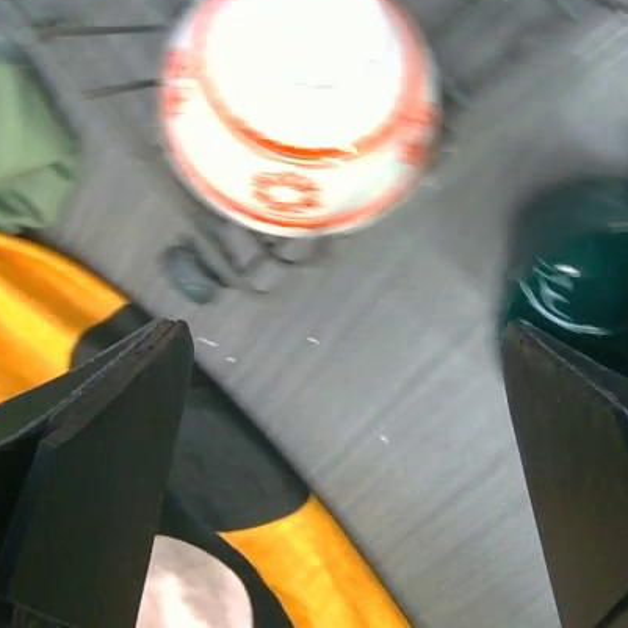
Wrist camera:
From the wrist camera's view, on which side of the gripper, right or left, could another object sit without sharing the mug at (619, 274)'s side? Format: JSON Answer: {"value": "left"}
If you guide a person sharing the camera's view toward the mug at (619, 274) by clock directions, with 12 straight ahead, is it closer to 9 o'clock or 3 o'clock? Format: JSON Answer: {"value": "3 o'clock"}
